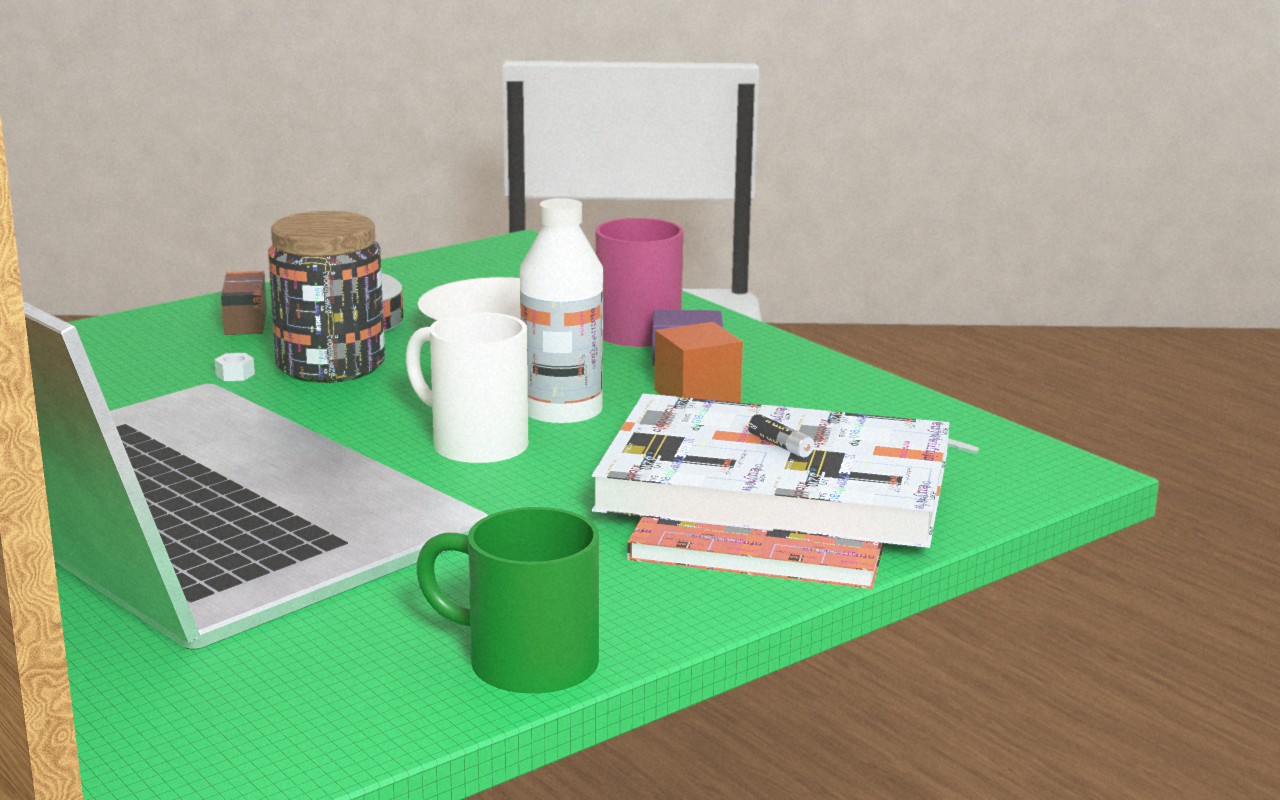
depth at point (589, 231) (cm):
429
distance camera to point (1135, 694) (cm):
278
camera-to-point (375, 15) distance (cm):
411
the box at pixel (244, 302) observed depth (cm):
150
